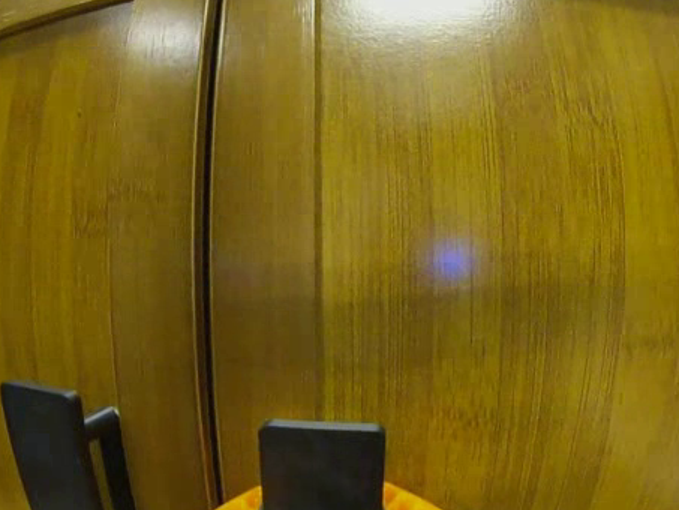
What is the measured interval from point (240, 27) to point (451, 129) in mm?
78

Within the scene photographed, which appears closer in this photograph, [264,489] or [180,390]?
[264,489]

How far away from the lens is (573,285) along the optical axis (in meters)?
0.122

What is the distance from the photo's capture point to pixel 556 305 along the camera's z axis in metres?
0.123

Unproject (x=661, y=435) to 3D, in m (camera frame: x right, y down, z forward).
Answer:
(0.105, 0.065, 0.119)

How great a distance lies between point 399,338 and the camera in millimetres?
130

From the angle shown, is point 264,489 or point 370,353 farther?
point 370,353

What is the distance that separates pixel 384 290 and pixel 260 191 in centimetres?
4.9

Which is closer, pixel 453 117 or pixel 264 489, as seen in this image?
pixel 264 489

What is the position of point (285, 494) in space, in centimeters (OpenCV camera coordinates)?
(-1.2, 6.5, 10.2)

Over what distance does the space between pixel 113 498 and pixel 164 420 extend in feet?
0.140

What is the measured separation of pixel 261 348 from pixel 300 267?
3.0 centimetres

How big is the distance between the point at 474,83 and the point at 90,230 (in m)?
0.134

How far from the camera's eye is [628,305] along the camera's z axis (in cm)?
11.7

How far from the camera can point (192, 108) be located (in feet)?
0.463

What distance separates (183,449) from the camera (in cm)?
14.2

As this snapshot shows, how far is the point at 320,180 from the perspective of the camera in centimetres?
13.7

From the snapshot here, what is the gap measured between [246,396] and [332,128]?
0.312 feet

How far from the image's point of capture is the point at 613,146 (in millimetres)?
123

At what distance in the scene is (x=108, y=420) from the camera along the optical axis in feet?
0.459

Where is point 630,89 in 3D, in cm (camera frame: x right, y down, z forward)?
(9.1, -5.8, 12.2)
